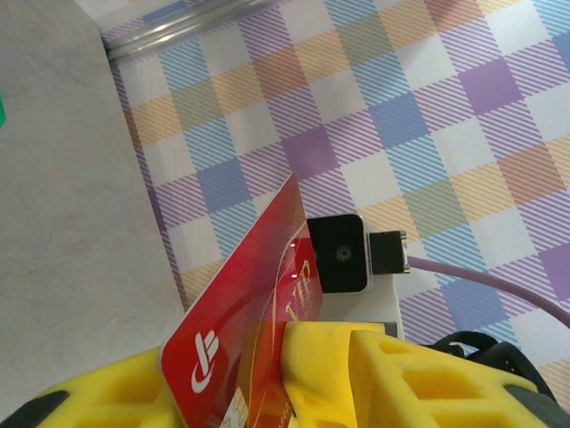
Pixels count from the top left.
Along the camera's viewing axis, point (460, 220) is 65.8 cm out.
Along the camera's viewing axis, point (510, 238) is 64.7 cm out.
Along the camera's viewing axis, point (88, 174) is 47.0 cm out.
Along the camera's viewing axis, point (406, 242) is 66.2 cm out.
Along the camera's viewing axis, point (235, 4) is 71.7 cm out.
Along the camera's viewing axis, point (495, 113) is 67.4 cm out.
